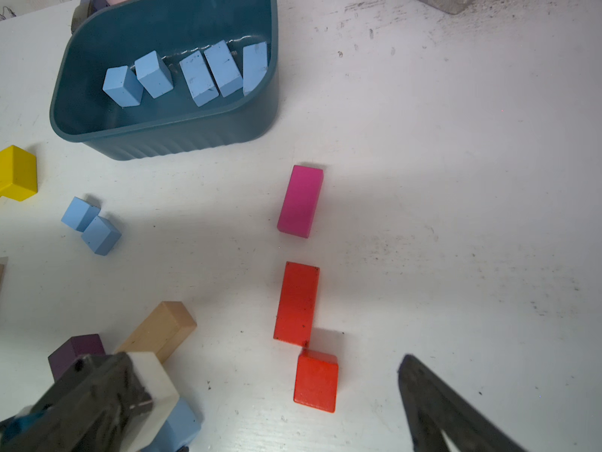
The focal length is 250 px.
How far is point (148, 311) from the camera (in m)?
0.252
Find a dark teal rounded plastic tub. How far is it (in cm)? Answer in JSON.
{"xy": [172, 27], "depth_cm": 30.7}
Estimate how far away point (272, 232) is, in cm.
24.4
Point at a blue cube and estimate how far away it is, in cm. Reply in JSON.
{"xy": [225, 71], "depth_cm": 29.1}
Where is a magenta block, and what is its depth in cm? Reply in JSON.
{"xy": [306, 179], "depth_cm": 23.6}
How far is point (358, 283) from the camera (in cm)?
21.6
